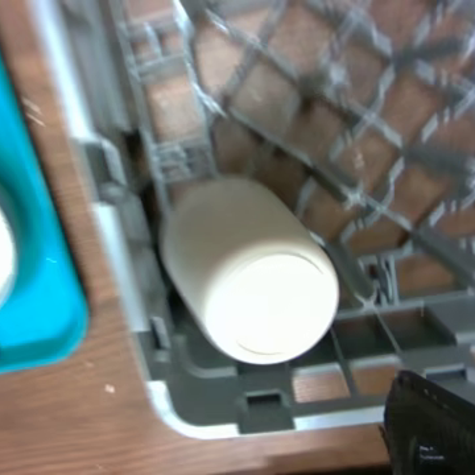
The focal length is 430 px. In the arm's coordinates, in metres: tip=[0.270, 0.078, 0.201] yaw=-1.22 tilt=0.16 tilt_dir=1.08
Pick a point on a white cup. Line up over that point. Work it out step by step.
White cup: at (250, 269)
Spot straight below the gripper: (202, 260)
Error right in the picture ≈ 0.019 m
Error up in the picture ≈ 0.002 m
Picture right, in the arm's axes = (cos(yaw), sin(yaw)) = (cos(-1.22), sin(-1.22)) = (0.344, -0.939)
Picture up, in the arm's axes = (-sin(yaw), cos(yaw)) = (0.939, 0.344)
Move = error right × picture right + error up × picture up = 0.019 × (0.344, -0.939) + 0.002 × (0.939, 0.344) = (0.008, -0.017) m
Goal = tip + move = (0.270, 0.078) + (0.008, -0.017) = (0.278, 0.061) m
Distance to move = √(0.008² + (-0.017)²) = 0.019 m
Lined up before the move (within 0.02 m)? 0.019 < 0.02, so yes
